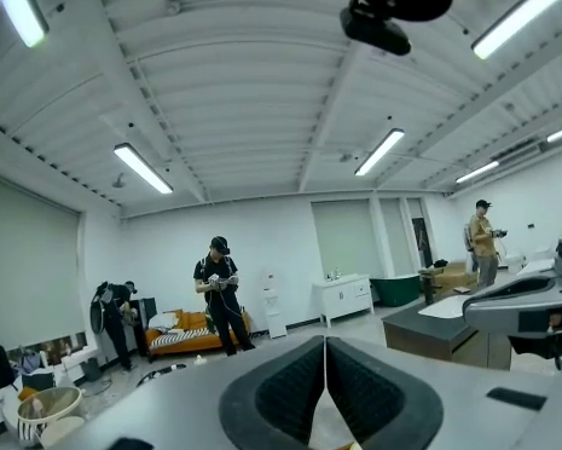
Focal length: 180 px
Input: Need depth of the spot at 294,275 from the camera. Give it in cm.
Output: Its depth is about 337.6 cm.
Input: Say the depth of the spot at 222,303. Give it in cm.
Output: I'd estimate 191.9 cm.
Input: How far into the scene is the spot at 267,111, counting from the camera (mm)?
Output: I'd say 1944 mm.
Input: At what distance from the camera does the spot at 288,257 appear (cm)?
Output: About 346.0 cm from the camera.
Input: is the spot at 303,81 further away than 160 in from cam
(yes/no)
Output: No.
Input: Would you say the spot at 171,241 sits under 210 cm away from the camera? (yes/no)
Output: No.
